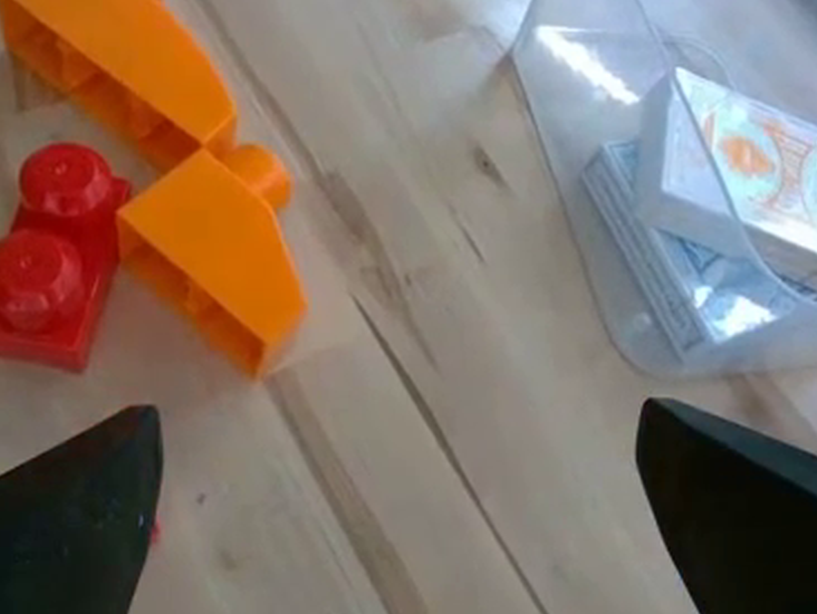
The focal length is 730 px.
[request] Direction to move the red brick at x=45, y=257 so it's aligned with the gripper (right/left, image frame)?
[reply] Right.
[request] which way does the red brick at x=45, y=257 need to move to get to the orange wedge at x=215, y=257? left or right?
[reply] Right.
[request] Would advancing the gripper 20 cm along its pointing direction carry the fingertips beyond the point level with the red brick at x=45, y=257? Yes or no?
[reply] Yes.
